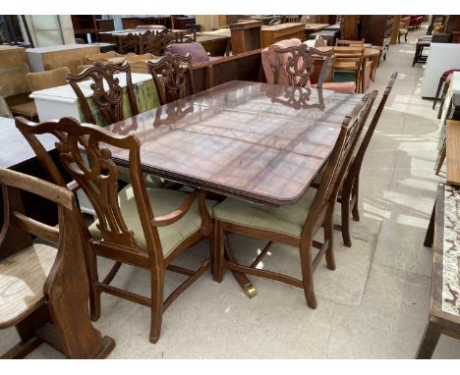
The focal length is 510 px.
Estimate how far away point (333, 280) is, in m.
2.392
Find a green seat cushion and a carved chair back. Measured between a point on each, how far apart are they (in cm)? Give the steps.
Green seat cushion: pixel (159, 209), depth ≈ 214.5 cm
Carved chair back: pixel (100, 179), depth ≈ 176.5 cm
Offset in the image plane ≈ 19.3 cm
Depth offset = 214.5 - 176.5 = 38.0 cm
Distance = sqrt(offset in the image plane^2 + depth offset^2) = sqrt(19.3^2 + 38.0^2) = 42.6 cm
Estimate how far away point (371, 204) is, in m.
3.032
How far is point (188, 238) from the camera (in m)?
2.084
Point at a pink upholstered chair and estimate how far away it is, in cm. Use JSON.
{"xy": [282, 65], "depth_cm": 409.8}
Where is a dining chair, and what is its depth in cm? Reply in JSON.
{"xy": [128, 212], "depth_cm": 209.9}
